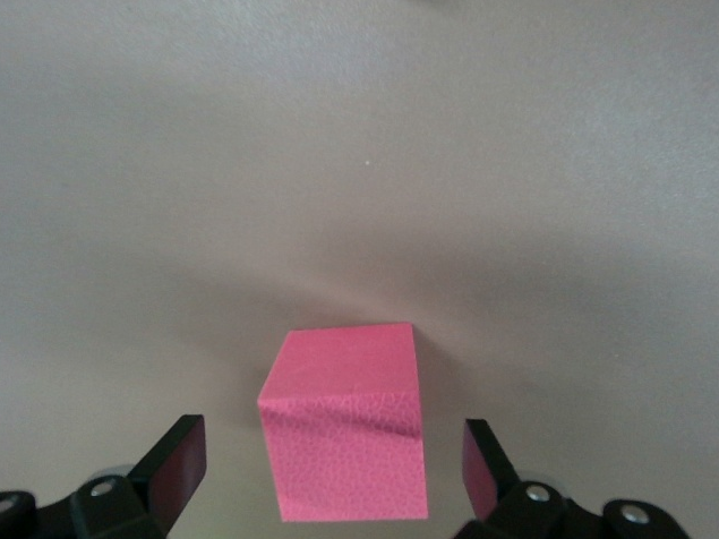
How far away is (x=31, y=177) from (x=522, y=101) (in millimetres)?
222

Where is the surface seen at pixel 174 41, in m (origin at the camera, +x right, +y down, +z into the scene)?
(-0.076, -0.094, 0.181)

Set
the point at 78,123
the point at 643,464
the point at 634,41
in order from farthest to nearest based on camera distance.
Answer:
the point at 643,464 > the point at 78,123 > the point at 634,41

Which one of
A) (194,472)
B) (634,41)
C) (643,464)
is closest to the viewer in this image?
(194,472)

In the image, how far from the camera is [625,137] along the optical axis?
18.0 cm

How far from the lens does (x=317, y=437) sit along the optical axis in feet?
0.541

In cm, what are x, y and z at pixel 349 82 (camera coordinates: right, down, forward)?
(-0.4, -7.7, 18.1)

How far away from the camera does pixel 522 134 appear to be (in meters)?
0.182

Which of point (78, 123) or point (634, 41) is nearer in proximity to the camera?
point (634, 41)

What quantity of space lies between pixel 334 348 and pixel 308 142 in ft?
0.299

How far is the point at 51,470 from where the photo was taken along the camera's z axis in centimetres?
25.6

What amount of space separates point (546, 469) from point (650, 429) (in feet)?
0.182

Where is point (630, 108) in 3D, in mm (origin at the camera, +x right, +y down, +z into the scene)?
(110, -65, 176)

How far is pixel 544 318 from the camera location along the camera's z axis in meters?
0.205

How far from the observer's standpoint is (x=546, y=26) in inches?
6.69

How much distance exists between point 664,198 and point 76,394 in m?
0.306

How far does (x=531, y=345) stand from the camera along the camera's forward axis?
21.0 centimetres

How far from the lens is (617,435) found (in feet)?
0.726

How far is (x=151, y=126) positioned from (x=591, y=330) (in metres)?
0.221

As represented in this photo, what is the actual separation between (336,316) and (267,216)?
0.188ft

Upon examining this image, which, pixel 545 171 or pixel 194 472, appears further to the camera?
pixel 545 171

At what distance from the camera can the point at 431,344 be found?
21.4 centimetres

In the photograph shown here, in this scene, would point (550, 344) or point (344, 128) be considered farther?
point (550, 344)
